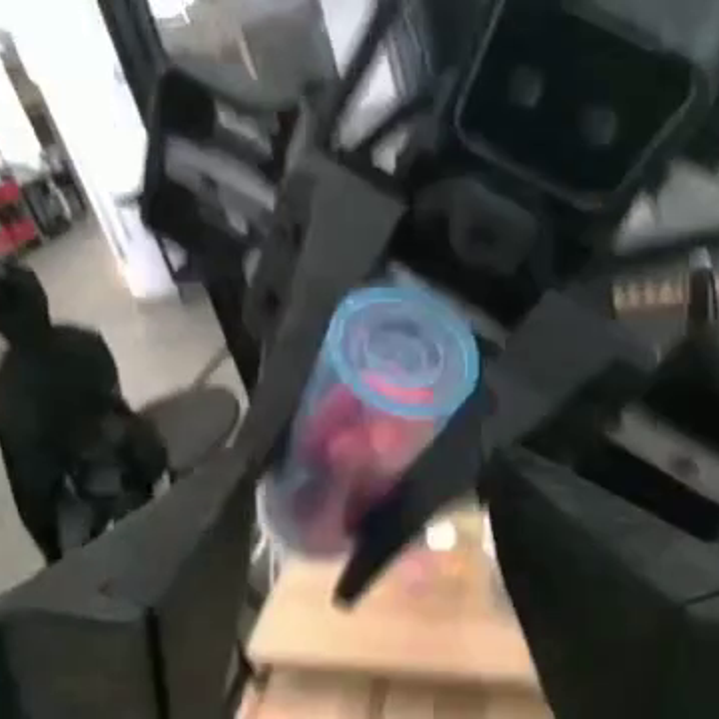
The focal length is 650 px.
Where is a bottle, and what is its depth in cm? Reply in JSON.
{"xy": [364, 408], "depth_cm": 8.7}
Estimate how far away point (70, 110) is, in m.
4.15
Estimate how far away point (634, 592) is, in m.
0.07
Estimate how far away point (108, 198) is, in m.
4.37
